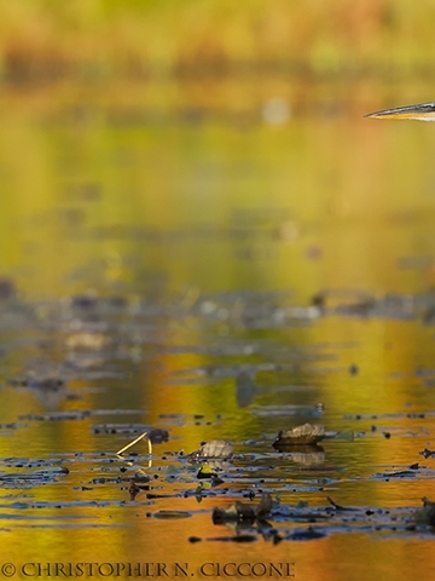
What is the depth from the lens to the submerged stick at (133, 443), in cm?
1617.2
